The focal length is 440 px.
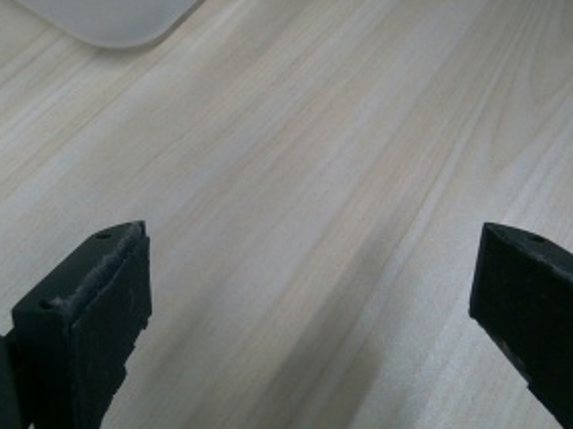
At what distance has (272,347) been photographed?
0.124 meters

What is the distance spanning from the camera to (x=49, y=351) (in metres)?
0.060

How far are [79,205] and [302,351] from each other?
3.13 inches

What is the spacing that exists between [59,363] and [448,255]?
0.119 meters

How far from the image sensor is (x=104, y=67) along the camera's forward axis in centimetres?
15.1

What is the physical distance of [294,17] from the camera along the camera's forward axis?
0.173 m

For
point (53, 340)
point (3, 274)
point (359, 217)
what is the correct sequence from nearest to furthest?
point (53, 340) < point (3, 274) < point (359, 217)

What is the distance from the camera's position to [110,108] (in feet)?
0.477

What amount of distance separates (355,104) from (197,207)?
6.9 cm

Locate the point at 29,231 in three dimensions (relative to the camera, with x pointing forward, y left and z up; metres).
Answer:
(0.126, 0.075, -0.005)

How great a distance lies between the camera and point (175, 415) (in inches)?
4.47

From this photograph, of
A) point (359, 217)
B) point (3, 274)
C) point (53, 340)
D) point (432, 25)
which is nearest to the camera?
point (53, 340)

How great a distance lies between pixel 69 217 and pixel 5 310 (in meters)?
0.031

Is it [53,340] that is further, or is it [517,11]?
[517,11]

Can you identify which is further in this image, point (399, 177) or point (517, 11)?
point (517, 11)

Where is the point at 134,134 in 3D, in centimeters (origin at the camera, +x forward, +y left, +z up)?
(14.3, 5.0, 2.6)

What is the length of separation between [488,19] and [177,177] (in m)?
0.148

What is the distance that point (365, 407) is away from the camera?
122 millimetres

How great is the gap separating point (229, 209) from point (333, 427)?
70 millimetres

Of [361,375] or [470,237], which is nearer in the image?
[361,375]

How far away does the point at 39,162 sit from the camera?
134 mm

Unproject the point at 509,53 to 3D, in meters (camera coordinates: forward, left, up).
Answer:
(0.183, -0.091, 0.066)

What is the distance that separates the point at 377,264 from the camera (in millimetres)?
139
